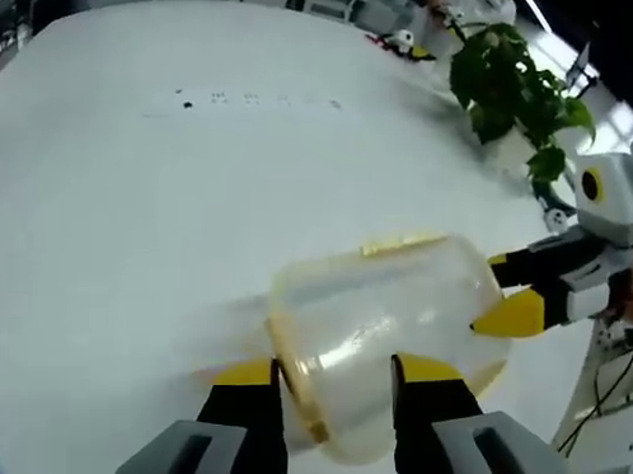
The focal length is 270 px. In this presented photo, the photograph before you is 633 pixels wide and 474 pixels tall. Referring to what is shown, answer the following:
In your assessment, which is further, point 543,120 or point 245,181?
point 543,120

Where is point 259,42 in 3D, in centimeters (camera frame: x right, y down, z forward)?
(-11.6, -36.5, 40.7)

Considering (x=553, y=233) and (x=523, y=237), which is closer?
(x=523, y=237)

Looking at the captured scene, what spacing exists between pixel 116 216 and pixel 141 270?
54 mm

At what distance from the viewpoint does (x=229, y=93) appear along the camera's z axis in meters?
0.295

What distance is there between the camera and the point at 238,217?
0.711 feet

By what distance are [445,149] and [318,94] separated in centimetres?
24.7

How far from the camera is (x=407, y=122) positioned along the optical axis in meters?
0.422

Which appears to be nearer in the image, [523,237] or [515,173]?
[523,237]

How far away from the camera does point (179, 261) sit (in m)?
0.181

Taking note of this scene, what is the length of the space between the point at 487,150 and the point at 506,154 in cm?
4.6

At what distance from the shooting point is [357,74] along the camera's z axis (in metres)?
0.462

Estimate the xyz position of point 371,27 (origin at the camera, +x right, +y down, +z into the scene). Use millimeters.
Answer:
(493, -2065, 2025)

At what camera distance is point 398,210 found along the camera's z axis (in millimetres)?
292

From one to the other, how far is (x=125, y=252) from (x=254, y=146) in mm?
163

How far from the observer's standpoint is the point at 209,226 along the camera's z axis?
20.3cm

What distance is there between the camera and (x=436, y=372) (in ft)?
0.268

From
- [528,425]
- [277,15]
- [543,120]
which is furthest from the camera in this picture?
[277,15]

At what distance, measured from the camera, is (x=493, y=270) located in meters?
0.195

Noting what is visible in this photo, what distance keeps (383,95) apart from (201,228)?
16.35 inches

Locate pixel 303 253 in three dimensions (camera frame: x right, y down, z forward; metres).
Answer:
(-0.011, 0.014, 0.222)

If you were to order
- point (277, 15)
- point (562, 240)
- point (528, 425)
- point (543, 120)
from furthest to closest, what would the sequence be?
point (277, 15) > point (543, 120) > point (528, 425) > point (562, 240)

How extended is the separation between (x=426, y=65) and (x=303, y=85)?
636 millimetres
